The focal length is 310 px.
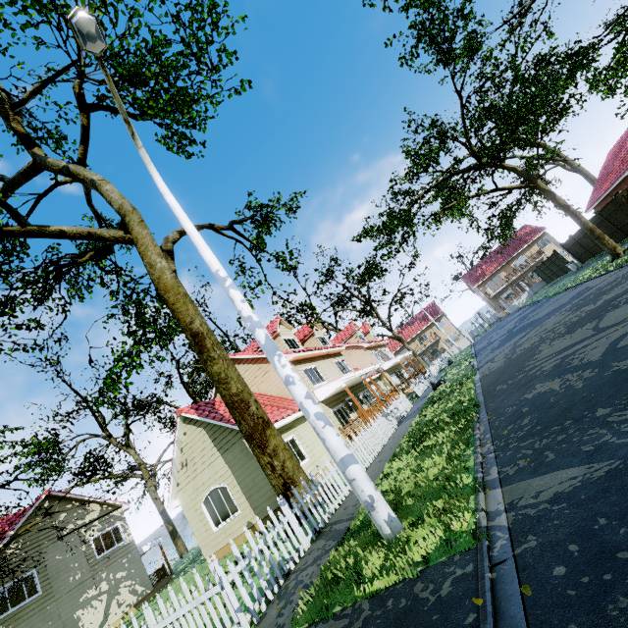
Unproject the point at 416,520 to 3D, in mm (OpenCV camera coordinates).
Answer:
(1364, 2747, 4176)

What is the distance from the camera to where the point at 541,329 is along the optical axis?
486 inches

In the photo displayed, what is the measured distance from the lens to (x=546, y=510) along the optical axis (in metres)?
2.80

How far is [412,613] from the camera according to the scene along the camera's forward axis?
8.98ft

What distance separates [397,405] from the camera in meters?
16.4

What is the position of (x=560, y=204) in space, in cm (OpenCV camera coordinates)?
(1275, -565, 1622)

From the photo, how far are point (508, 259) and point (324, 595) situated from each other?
58452 millimetres

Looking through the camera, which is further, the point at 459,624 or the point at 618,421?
the point at 618,421

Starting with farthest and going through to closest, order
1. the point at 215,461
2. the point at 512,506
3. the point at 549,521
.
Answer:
the point at 215,461
the point at 512,506
the point at 549,521

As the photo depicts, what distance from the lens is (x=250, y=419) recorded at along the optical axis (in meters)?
9.98

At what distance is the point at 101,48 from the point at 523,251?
5968 cm

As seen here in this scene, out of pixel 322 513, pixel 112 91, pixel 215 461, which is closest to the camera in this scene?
pixel 112 91

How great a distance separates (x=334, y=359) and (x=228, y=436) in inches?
439

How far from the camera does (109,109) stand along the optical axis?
14.9 m

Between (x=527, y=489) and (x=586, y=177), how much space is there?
57907 mm

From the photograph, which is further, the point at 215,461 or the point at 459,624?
the point at 215,461

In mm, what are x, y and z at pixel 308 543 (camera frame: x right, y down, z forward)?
(-111, 4732, 6484)

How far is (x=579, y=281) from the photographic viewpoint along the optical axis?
18.2 m

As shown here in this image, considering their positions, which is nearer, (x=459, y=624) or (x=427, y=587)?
(x=459, y=624)

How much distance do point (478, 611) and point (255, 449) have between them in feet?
27.4

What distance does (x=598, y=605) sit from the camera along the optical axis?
5.86 feet

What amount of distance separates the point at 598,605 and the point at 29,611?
91.1ft

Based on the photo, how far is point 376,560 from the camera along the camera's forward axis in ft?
12.5
